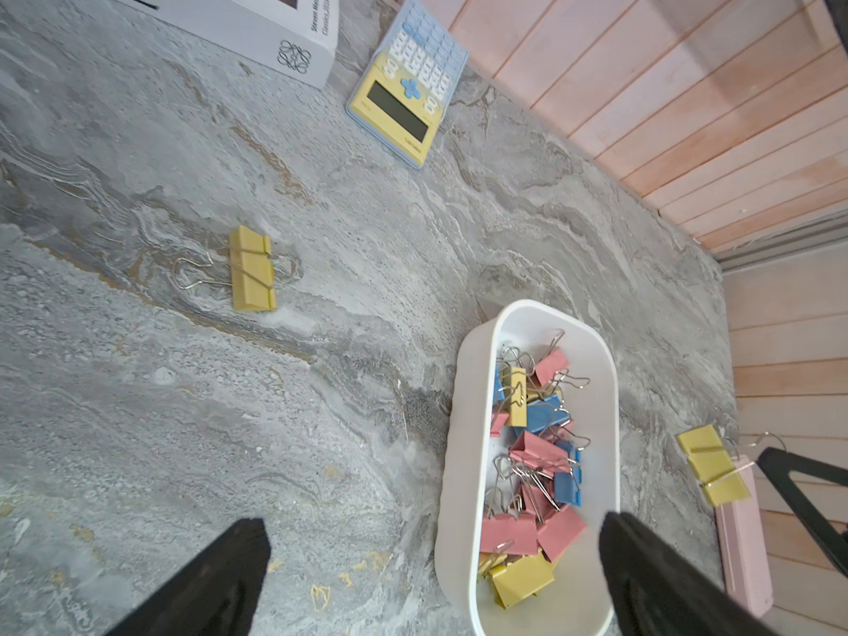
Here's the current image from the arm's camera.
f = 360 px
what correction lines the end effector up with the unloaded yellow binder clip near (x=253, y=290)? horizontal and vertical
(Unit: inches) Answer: Left 4.6 in, up 0.1 in
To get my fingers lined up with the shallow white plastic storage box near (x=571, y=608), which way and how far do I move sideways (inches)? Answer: Right 4.6 in
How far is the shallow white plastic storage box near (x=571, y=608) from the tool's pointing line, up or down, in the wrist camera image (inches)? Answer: Down 9.7 in
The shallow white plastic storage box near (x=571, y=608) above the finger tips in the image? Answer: No
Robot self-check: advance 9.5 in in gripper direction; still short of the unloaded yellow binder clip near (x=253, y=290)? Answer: No
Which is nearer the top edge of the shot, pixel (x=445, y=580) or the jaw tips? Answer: The jaw tips
